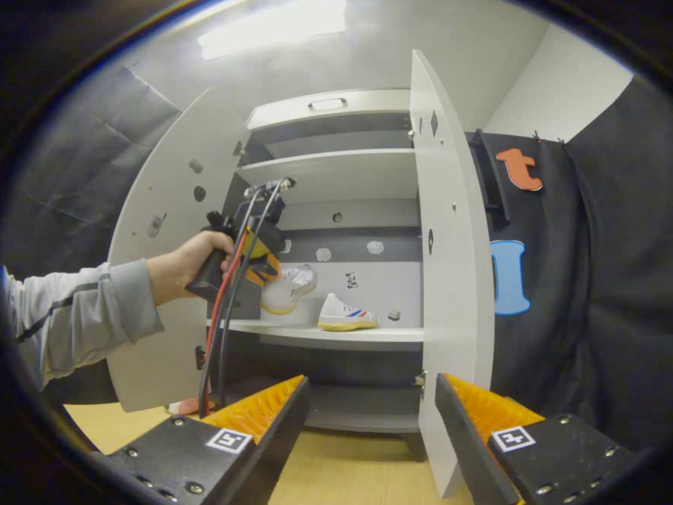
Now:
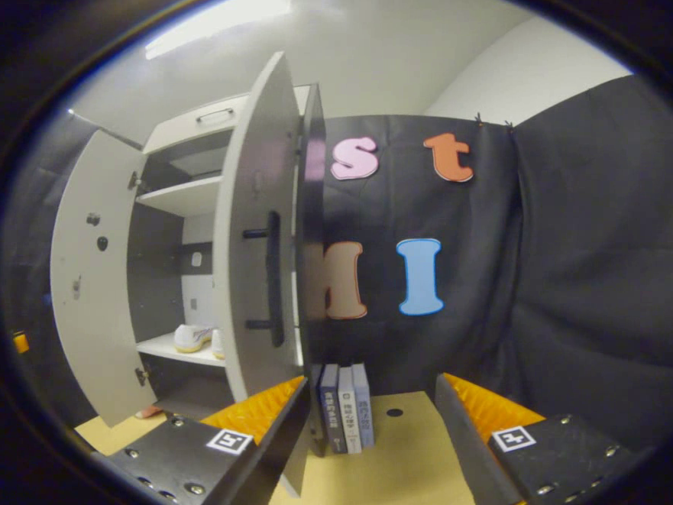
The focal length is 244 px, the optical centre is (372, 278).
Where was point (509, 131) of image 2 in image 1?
[563, 147]
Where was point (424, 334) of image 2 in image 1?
[514, 333]
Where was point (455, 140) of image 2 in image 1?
[522, 155]
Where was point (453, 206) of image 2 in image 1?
[530, 213]
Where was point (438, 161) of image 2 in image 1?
[511, 172]
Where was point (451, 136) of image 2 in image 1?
[517, 151]
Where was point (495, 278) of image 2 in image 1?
[572, 278]
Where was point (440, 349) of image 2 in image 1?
[528, 348]
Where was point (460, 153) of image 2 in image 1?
[528, 166]
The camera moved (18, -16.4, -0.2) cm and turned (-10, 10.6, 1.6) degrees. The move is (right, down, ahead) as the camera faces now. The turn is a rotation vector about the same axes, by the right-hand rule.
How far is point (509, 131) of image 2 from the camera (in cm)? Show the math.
Match in image 1: (563, 147)
Lens distortion: too large to triangulate
Depth by eye ≈ 83.2 cm
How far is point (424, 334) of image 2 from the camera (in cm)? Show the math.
Match in image 1: (514, 333)
Lens distortion: too large to triangulate
Depth by eye ≈ 91.7 cm
